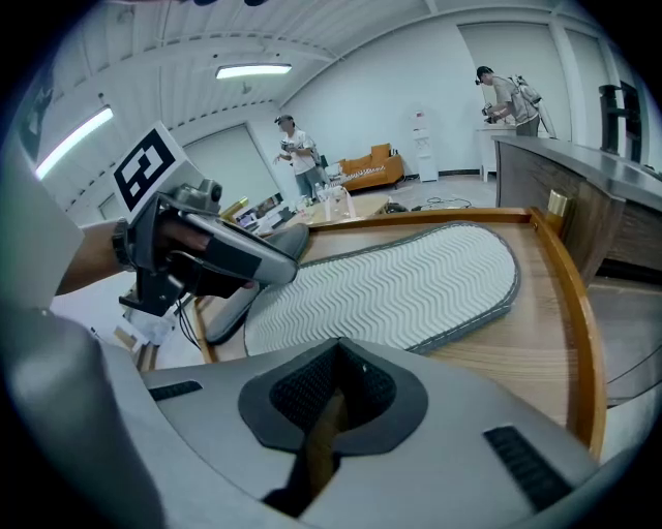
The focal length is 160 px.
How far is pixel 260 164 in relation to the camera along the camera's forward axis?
301.7 centimetres

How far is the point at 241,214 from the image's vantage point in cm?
299.7

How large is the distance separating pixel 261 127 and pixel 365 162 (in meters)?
2.531

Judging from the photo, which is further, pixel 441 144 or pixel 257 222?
pixel 257 222

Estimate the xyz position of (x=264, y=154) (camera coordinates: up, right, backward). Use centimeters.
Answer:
(247.9, -171.3, -291.5)

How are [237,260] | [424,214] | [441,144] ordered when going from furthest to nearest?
1. [441,144]
2. [424,214]
3. [237,260]

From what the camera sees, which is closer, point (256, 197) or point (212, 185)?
point (212, 185)

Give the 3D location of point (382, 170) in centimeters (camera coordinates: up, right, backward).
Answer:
(155.2, 70.2, -234.4)

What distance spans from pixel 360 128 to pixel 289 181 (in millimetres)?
2010

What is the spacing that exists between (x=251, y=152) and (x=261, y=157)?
24.4 centimetres

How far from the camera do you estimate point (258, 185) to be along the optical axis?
10.202 feet

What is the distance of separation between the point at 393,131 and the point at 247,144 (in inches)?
120.56

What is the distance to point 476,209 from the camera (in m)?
0.148

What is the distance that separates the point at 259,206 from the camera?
3242 mm

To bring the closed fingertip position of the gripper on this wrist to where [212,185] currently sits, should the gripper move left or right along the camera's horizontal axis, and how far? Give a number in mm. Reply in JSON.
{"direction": "left", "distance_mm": 124}

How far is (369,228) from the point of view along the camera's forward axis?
23.5cm

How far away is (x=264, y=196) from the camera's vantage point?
10.736 feet

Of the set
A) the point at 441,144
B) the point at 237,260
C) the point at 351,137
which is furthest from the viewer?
the point at 351,137

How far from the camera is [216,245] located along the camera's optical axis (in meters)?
0.099

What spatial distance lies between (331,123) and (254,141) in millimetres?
1750

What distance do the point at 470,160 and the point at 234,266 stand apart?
10.522ft

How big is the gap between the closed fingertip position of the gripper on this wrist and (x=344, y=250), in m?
0.140

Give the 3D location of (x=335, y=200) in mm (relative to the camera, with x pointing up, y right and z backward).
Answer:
(399, -28, -949)

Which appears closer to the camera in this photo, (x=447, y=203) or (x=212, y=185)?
(x=212, y=185)

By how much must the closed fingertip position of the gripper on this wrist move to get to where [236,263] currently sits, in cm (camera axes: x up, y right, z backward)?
(5.3, -7.5, -0.3)

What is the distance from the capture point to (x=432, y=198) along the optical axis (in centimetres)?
168.6
